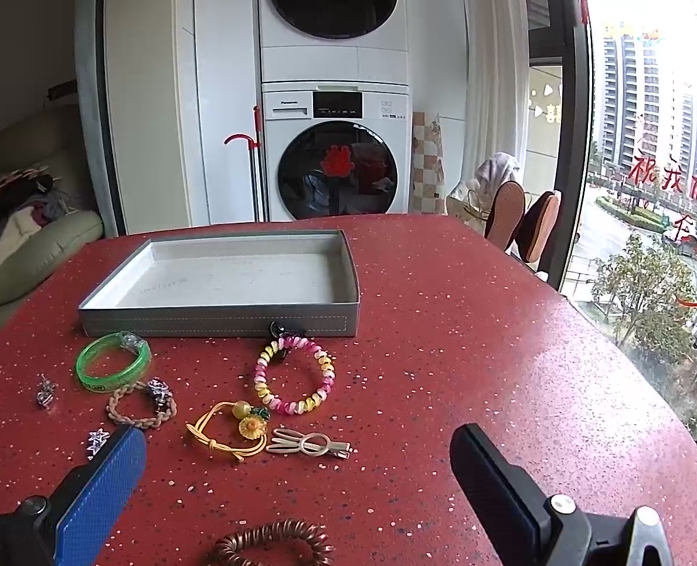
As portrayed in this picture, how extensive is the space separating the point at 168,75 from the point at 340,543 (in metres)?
1.258

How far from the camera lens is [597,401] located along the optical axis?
257 millimetres

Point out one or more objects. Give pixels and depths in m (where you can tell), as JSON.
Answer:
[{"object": "yellow cord charm", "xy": [227, 430]}, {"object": "beige clip", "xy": [309, 444], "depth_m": 0.216}, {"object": "braided bracelet", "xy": [141, 405]}, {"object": "grey tray", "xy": [217, 324], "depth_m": 0.315}, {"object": "brown coil hair tie", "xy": [274, 553]}, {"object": "small pendant", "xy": [44, 392], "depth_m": 0.220}]

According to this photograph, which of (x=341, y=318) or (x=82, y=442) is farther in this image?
(x=341, y=318)

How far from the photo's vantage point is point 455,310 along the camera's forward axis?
388 mm

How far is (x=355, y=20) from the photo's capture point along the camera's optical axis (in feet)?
3.781

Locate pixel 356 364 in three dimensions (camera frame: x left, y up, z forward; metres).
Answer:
(-0.007, -0.068, 0.300)

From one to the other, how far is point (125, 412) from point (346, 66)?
1.408m

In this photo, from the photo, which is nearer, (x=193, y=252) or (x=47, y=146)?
(x=193, y=252)

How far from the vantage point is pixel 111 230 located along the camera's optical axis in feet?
3.676

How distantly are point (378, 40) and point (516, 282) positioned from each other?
1224 millimetres

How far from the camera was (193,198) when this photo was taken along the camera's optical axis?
121.1 centimetres

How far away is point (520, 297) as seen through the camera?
42.0cm

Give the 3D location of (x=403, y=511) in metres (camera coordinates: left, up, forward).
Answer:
(-0.037, -0.130, 0.178)

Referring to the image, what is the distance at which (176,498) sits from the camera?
0.170 meters

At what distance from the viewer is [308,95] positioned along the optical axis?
1276 mm

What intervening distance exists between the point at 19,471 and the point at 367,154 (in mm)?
1463

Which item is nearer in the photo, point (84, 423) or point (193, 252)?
point (84, 423)
